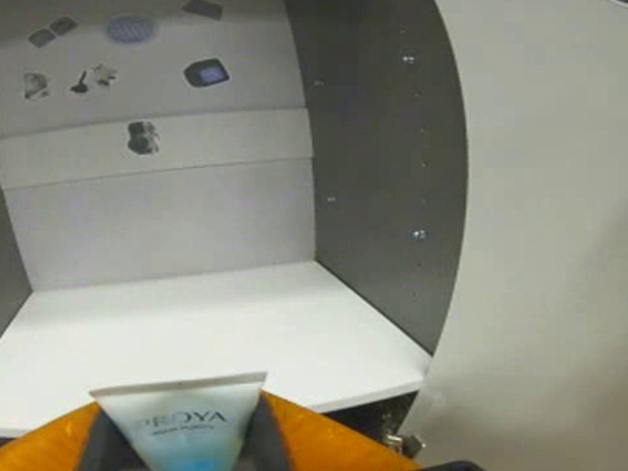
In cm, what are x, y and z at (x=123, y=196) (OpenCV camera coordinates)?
(-20.9, -5.3, 43.6)

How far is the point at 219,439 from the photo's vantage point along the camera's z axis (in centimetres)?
12.6

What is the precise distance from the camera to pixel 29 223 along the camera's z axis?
0.401 m

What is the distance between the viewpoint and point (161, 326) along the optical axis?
373 mm

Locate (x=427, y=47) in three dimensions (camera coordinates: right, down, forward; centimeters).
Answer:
(8.5, -14.1, 25.3)

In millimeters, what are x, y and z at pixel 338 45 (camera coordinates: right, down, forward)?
(35, -202, 366)

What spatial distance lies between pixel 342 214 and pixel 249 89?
0.191 m

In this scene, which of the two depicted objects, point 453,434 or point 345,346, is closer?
point 453,434

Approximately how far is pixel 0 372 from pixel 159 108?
13.85 inches

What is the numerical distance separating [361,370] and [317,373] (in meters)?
0.034

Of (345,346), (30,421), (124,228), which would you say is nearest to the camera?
(30,421)

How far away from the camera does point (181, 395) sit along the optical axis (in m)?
0.117

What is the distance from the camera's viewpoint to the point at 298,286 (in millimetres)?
467

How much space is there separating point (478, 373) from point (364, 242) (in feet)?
0.651

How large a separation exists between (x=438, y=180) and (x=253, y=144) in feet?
0.832

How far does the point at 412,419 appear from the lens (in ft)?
1.021

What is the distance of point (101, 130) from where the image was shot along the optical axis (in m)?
0.407

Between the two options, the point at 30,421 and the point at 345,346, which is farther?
the point at 345,346

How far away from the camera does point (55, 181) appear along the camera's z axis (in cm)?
40.1

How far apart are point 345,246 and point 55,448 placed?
15.22 inches

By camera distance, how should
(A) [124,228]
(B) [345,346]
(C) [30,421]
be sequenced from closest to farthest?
(C) [30,421] → (B) [345,346] → (A) [124,228]

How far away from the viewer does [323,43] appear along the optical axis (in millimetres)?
393
